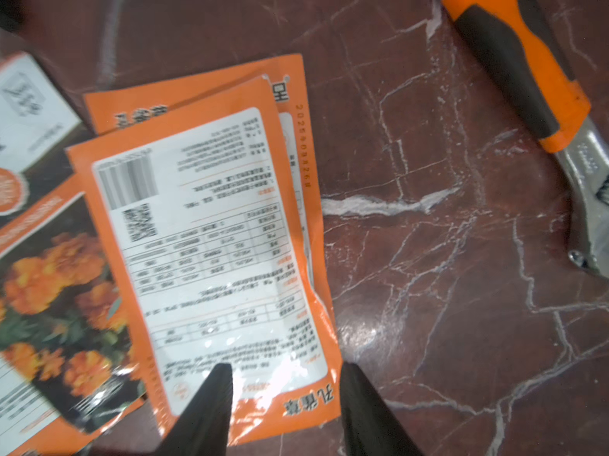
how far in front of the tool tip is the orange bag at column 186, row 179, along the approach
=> 0.072 m.
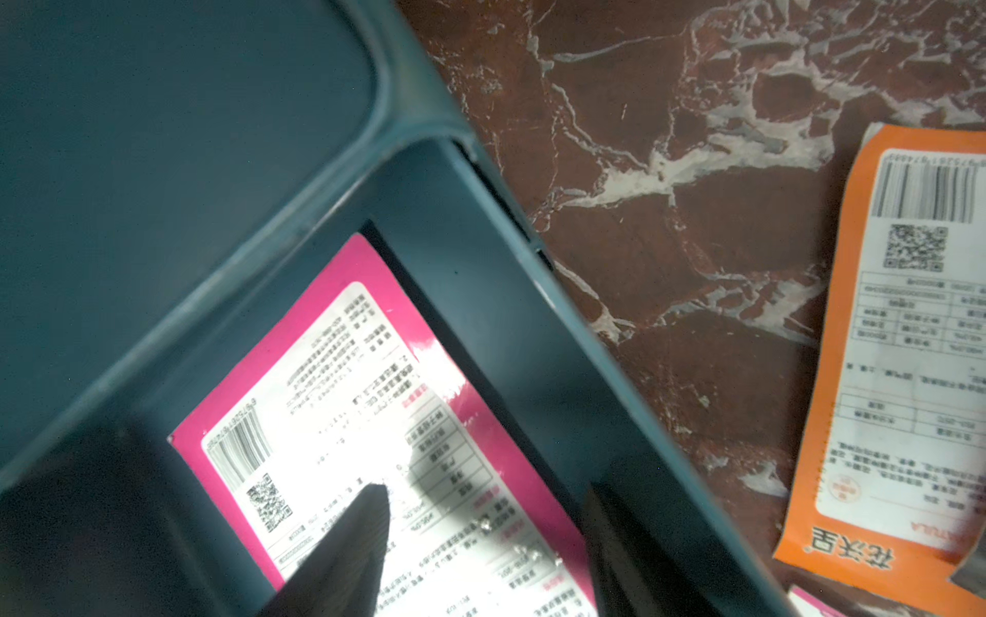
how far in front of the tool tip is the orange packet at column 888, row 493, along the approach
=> 0.028 m.
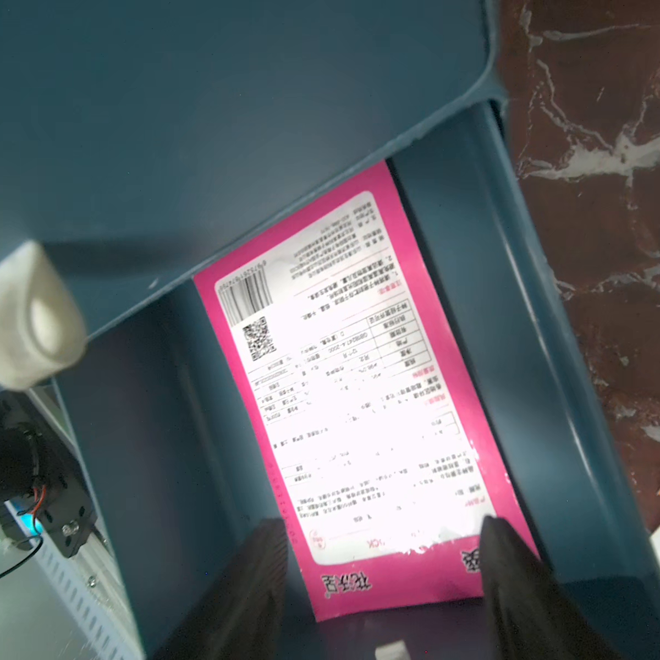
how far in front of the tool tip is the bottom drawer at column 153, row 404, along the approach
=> 0.076 m.
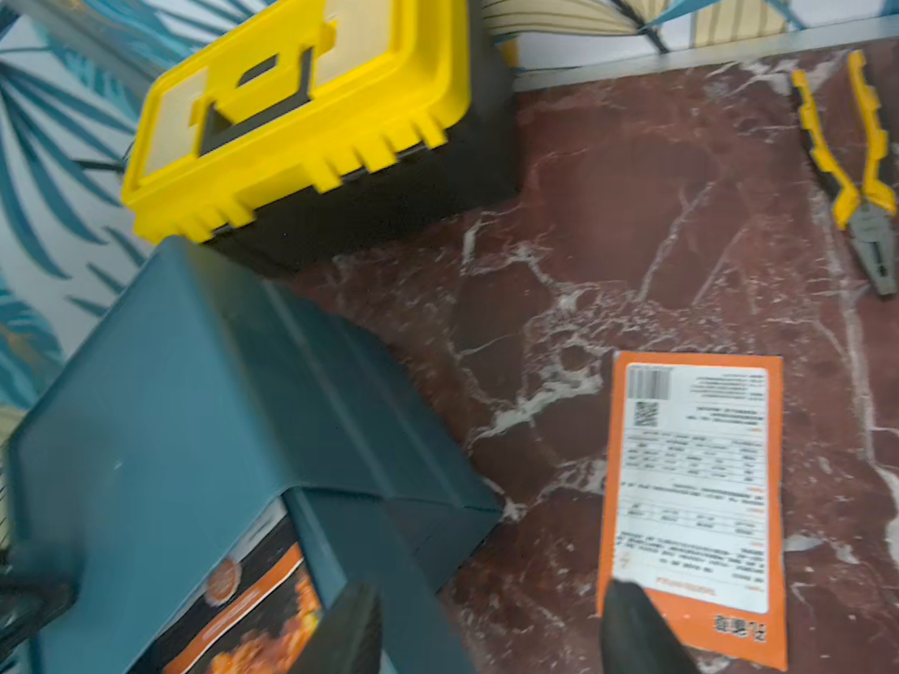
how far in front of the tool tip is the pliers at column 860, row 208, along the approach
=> 0.285 m.
